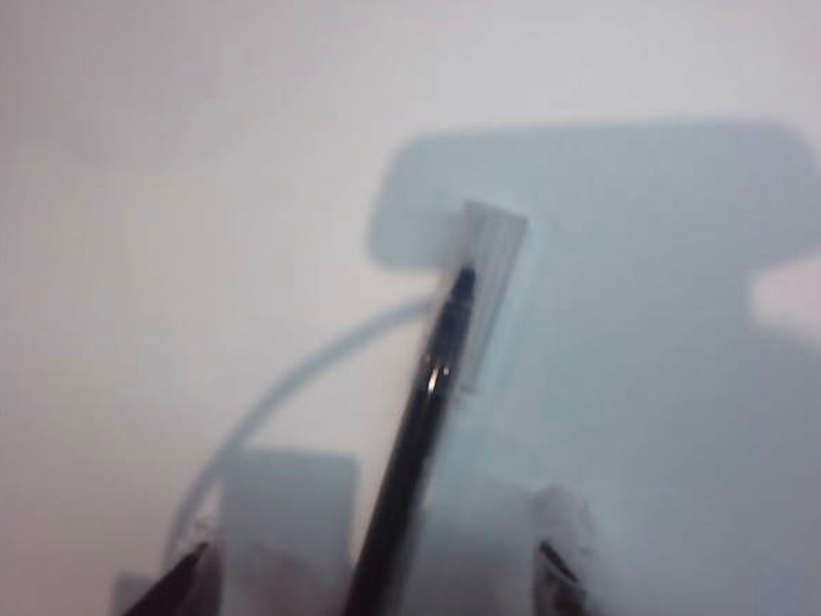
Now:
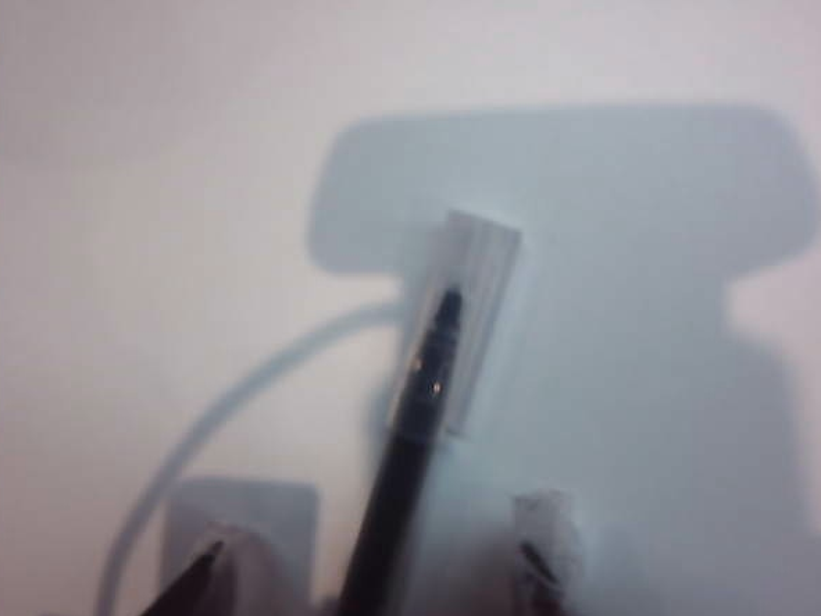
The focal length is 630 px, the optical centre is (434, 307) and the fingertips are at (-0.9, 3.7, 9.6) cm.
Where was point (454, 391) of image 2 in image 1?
[468, 354]
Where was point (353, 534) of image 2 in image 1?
[373, 500]
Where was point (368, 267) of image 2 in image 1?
[414, 259]
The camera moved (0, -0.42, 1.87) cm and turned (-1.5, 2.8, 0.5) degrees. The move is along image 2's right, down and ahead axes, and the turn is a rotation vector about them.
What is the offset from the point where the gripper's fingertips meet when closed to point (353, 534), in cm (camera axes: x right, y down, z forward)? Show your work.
Same point in image 1: (373, 500)
Lens distortion: small
Corrected for the turn = (373, 500) rotated by (1.5, -2.8, -0.5) degrees = (344, 484)
Disparity in y = 484 - 534 = -50 px
Pixels from centre = 484 - 307 = 177 px
Depth = (focal length × move down - pixels from centre × move ahead) / disparity = (630 × (-0.42) - 177 × 1.87) / (-50) = (-264.6 - 330.99) / (-50) = -595.59 / (-50) = 11.9 cm
Right of the camera = (x - centre x) × depth / focal length = (353 - 434) × 11.9 / 630 = -1.5 cm
Down from the camera = (y - centre y) × depth / focal length = (534 - 307) × 11.9 / 630 = 4.3 cm
From the fingertips = (right, down, depth) - fingertips = (-1.5, 4.3, 11.9) - (-0.9, 3.7, 9.6) = (-0.6, 0.6, 2.3) cm
Between the fingers? no
